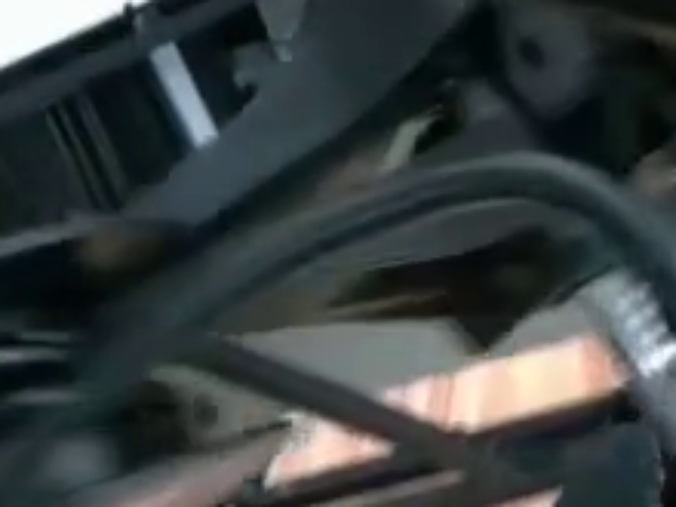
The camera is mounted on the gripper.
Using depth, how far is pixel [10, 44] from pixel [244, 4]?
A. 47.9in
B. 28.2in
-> B
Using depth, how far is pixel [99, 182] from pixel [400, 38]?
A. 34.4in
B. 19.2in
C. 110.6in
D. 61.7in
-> C
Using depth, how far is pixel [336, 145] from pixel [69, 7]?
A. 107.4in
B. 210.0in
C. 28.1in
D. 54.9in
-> A
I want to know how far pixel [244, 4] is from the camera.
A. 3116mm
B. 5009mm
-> A
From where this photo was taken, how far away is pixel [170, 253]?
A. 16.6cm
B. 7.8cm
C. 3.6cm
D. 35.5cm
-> A
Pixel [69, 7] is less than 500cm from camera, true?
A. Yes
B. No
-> A
